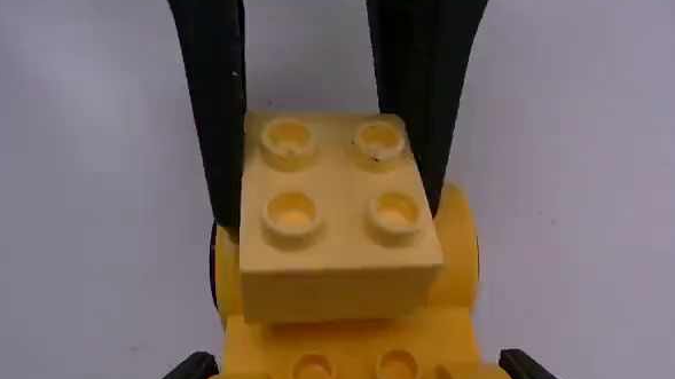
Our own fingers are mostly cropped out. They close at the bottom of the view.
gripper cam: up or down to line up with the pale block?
Up, in its own frame.
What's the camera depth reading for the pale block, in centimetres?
It's 7.8 cm away.
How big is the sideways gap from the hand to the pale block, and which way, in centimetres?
Should be 0.5 cm left.
